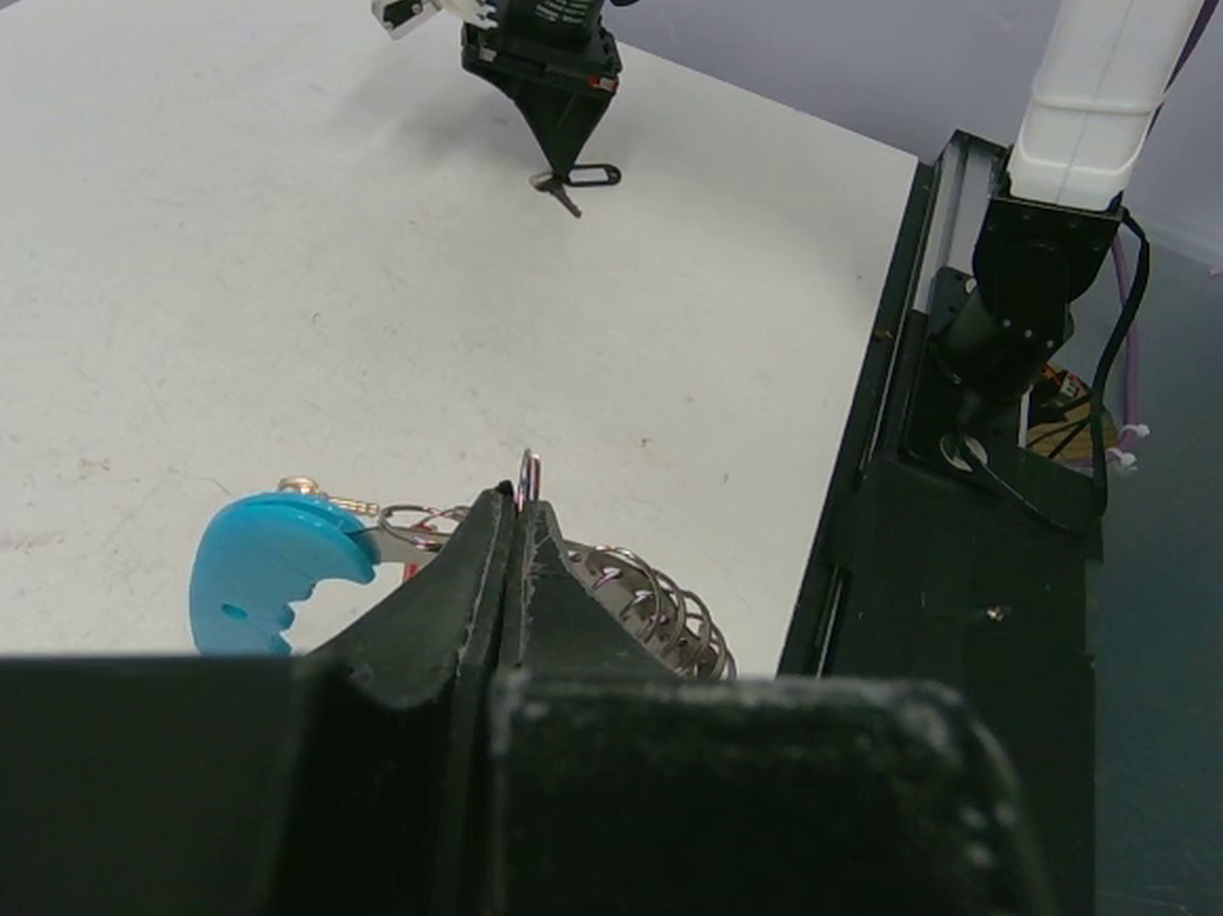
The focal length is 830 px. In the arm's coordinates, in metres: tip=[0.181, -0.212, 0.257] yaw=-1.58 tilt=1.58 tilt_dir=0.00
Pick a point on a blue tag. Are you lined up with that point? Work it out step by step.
Blue tag: pixel (274, 567)
Where the gripper would land, going straight down: (442, 839)
Offset right in the image ~ -0.049 m
Offset up in the image ~ 0.010 m
Image right, in the arm's axes = (cos(yaw), sin(yaw)) = (cos(-1.58), sin(-1.58)) = (-0.009, -1.000)
Image up, in the arm's axes = (-sin(yaw), cos(yaw)) = (1.000, -0.009)
Move = offset right * image right + offset up * image up = -0.049 * (-0.009, -1.000) + 0.010 * (1.000, -0.009) = (0.010, 0.049) m
Goal = tip + move = (0.181, -0.212) + (0.010, 0.049) = (0.191, -0.163) m
Length of the move = sqrt(0.010**2 + 0.049**2) = 0.050 m
Lined up (within 0.02 m)? 0.050 >= 0.02, so no
